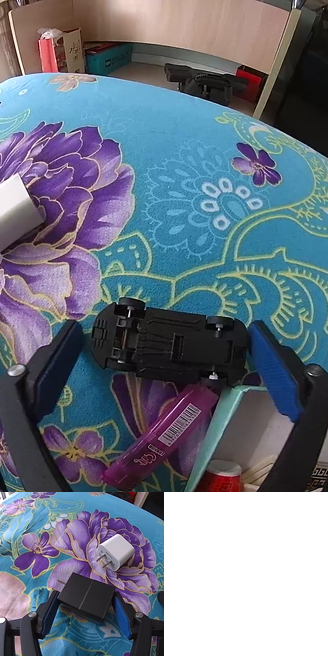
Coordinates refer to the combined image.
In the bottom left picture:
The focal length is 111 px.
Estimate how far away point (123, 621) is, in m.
0.080
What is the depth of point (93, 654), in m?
0.095
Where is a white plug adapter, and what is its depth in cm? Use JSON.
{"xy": [115, 552], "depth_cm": 14.4}
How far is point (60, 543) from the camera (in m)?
0.164
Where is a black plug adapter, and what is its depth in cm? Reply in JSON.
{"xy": [87, 598], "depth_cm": 10.5}
